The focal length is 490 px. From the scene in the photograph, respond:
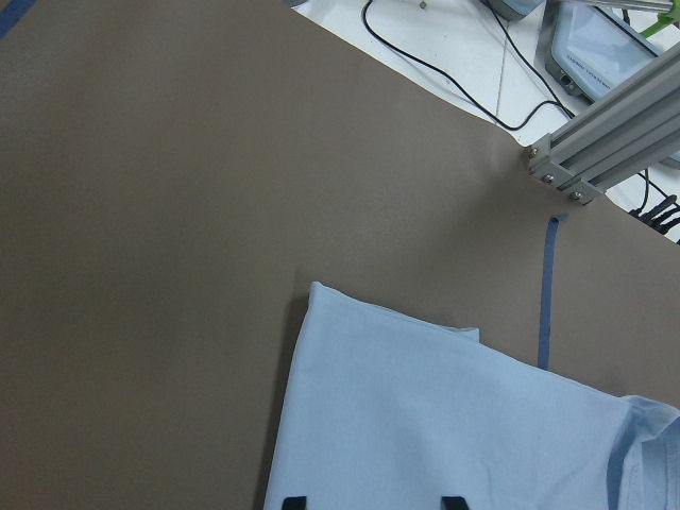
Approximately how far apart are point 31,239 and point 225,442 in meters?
0.139

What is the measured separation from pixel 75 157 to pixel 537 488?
37.7 centimetres

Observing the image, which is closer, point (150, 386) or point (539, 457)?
point (150, 386)

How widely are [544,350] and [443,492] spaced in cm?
14.8

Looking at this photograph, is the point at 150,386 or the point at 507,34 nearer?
the point at 150,386

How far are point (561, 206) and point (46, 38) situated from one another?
412 millimetres

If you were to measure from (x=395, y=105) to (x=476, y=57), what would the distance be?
29.9 cm

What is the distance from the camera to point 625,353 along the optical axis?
1.501 ft

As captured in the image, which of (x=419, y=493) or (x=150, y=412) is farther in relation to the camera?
(x=419, y=493)

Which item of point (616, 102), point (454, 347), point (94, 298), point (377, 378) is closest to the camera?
point (94, 298)

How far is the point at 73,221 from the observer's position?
244 millimetres

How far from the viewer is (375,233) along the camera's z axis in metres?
0.339

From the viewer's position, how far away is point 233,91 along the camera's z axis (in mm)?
304

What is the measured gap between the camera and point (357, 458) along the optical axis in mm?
298

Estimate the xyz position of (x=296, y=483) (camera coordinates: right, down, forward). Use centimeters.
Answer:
(-2.4, 12.7, 27.6)

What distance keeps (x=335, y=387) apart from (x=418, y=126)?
0.677ft

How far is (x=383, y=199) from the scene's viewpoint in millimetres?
348

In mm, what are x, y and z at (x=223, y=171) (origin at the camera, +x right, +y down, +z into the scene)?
(-69, -51, 291)

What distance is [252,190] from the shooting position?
29.7cm

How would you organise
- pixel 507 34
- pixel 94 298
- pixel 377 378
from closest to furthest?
1. pixel 94 298
2. pixel 377 378
3. pixel 507 34

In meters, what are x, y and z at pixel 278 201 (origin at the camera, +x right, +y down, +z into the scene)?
(-0.038, -0.035, 0.305)

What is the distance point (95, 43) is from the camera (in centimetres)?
26.8

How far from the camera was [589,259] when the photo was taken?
0.457 m
